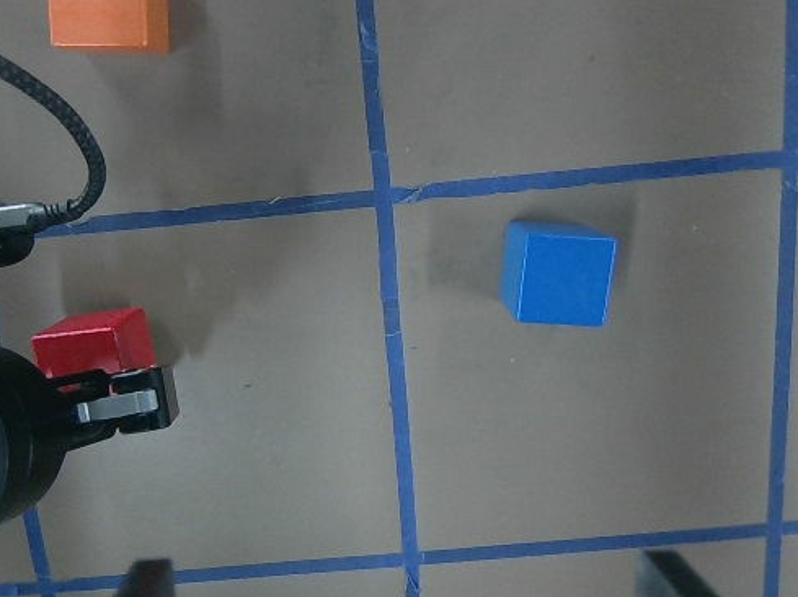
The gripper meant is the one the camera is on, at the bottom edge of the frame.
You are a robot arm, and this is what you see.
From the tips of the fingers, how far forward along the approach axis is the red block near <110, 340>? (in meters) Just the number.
0.250
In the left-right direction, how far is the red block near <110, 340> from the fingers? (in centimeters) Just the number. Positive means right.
-13.9
